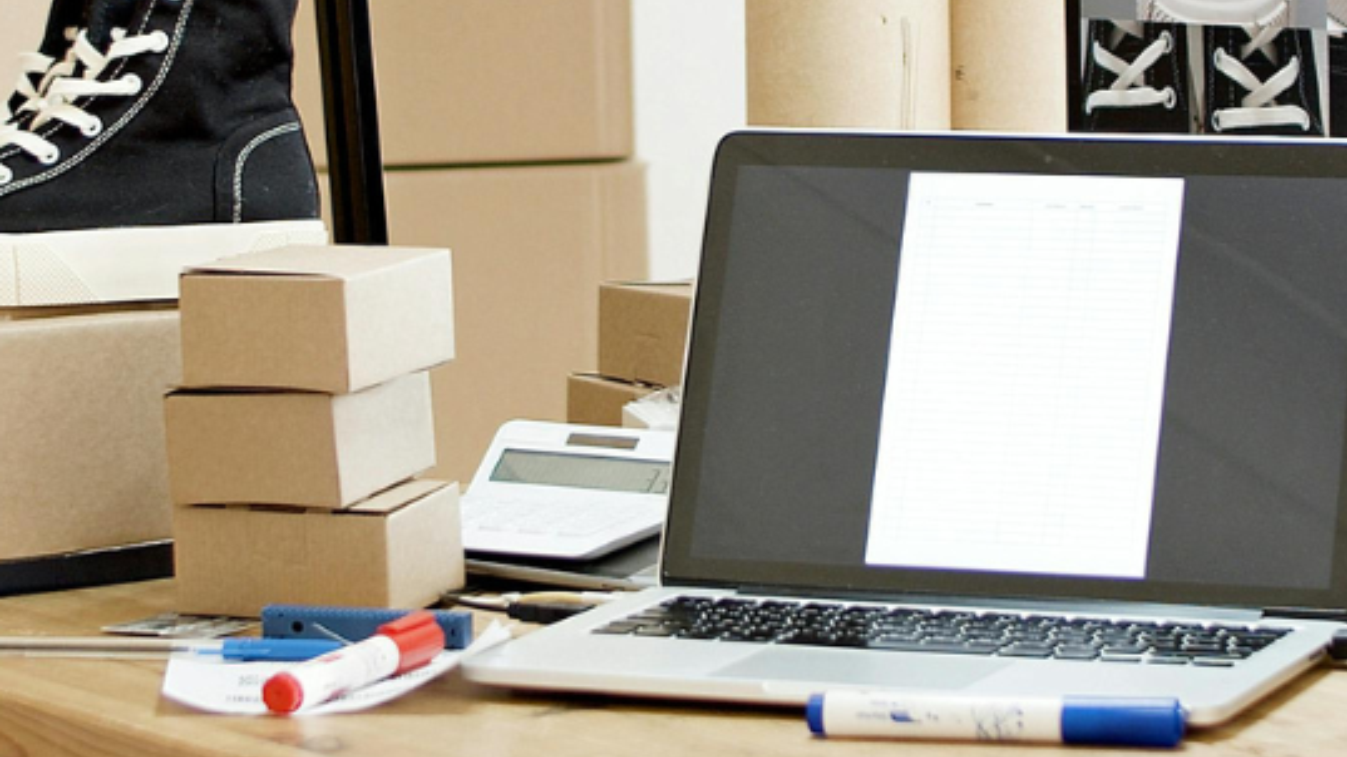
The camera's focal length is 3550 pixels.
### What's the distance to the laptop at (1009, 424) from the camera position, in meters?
1.50 meters.

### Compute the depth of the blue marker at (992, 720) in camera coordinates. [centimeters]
132 centimeters.

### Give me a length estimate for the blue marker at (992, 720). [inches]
6 inches.

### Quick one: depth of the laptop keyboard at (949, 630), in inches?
56 inches.

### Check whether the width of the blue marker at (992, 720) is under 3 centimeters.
Yes.

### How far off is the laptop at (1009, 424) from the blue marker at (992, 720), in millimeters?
203 millimeters.

